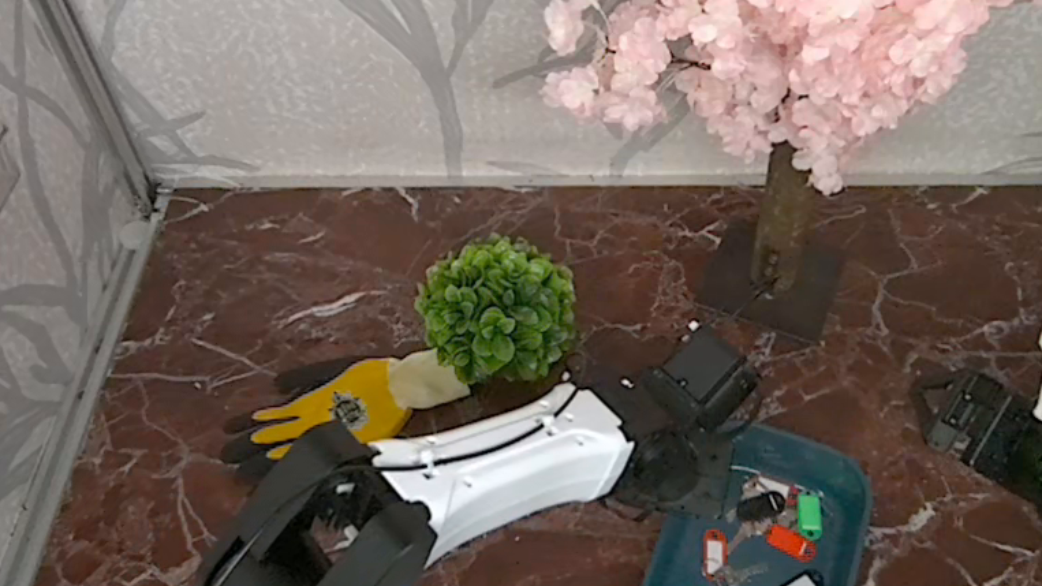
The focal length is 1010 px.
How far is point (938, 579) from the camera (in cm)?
91.8
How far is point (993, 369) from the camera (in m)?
1.066
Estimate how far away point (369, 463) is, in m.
0.528
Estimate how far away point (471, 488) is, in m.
0.543
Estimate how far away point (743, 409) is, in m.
0.756
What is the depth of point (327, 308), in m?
1.114
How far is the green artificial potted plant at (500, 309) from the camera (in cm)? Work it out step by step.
Edge pixels: (429, 344), (570, 274)
Real size ≈ 15.0 cm
Size in pixels = sqrt((570 - 429)^2 + (344 - 274)^2) = 157 px
Depth = focal length * real size / size in pixels = 1010 * 15.0 / 157 = 96.5 cm
